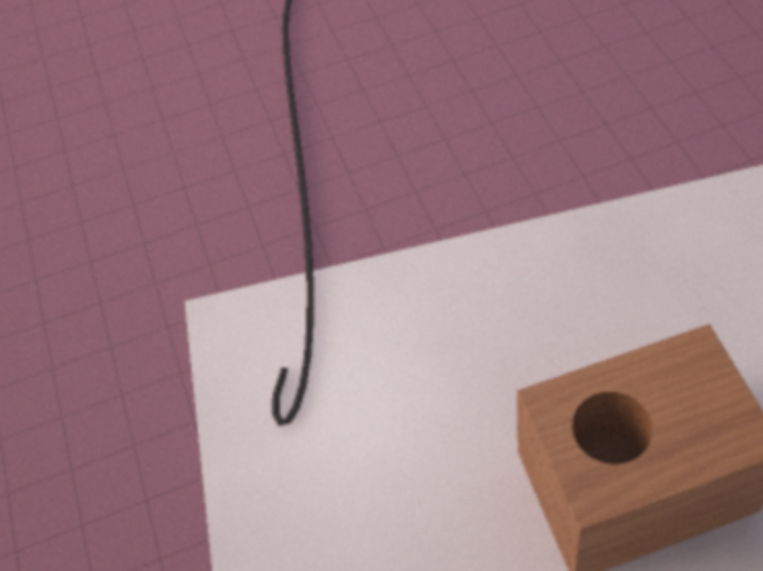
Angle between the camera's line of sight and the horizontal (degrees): 55°
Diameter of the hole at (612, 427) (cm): 2 centimeters
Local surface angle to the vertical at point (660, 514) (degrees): 0°
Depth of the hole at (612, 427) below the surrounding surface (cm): 3 centimeters
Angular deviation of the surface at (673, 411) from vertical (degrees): 90°
